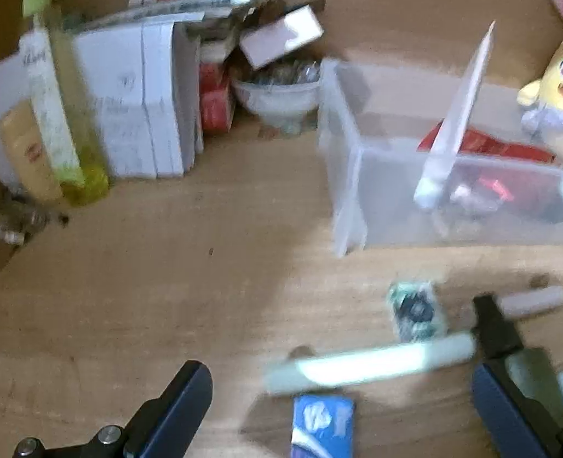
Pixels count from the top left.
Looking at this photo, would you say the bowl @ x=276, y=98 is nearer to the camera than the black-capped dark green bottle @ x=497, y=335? no
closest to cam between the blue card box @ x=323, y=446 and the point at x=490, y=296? the blue card box @ x=323, y=446
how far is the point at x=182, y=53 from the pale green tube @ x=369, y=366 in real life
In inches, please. about 9.8 inches
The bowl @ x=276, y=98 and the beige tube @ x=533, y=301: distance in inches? about 10.5 inches
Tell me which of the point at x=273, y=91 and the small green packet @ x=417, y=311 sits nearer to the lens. the small green packet @ x=417, y=311
